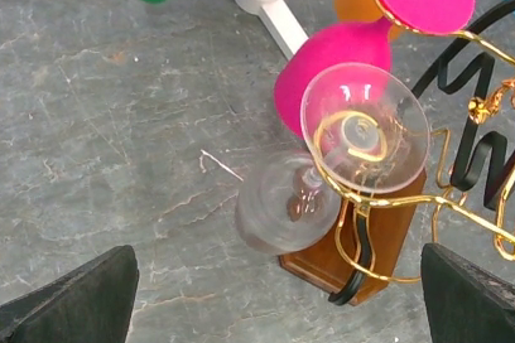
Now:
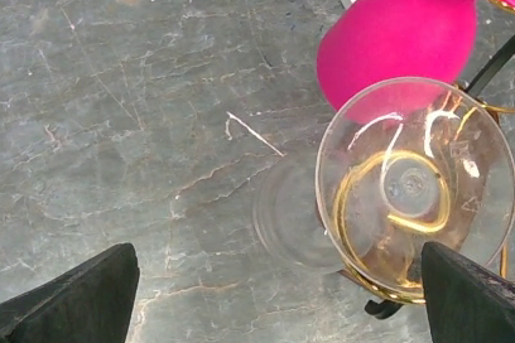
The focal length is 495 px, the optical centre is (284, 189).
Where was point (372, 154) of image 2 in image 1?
[335, 112]
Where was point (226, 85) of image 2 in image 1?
[199, 128]
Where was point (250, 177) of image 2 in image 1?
[222, 202]
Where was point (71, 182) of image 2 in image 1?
[66, 208]
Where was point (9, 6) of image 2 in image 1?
[14, 64]
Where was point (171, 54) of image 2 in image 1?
[152, 103]
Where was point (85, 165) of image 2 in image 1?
[78, 194]
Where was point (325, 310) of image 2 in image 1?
[292, 316]
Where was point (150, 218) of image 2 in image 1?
[137, 238]
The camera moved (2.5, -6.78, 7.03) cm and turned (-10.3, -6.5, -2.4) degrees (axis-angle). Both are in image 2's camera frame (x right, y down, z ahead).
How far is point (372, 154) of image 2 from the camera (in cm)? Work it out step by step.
Match in image 1: (335, 112)
Lens distortion: small
With the camera's turn undone = (335, 112) rotated by (10.3, 6.5, 2.4) degrees = (402, 18)
Parallax in y = 18 - 154 = -136 px
Pixels from centre = 18 - 189 = -171 px
Depth = (focal length * move down - pixels from centre * move ahead) / parallax = (495 * (-6.78) - (-171) * 7.03) / (-136) = (-3356.1 - (-1202.13)) / (-136) = -2153.97 / (-136) = 15.8 cm
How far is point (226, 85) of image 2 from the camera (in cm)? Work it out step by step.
Match in image 1: (199, 128)
Lens distortion: small
With the camera's turn undone = (199, 128) rotated by (10.3, 6.5, 2.4) degrees = (258, 33)
Parallax in y = 33 - 85 = -52 px
Pixels from centre = 33 - 189 = -156 px
Depth = (focal length * move down - pixels from centre * move ahead) / parallax = (495 * (-6.78) - (-156) * 7.03) / (-52) = (-3356.1 - (-1096.68)) / (-52) = -2259.42 / (-52) = 43.5 cm
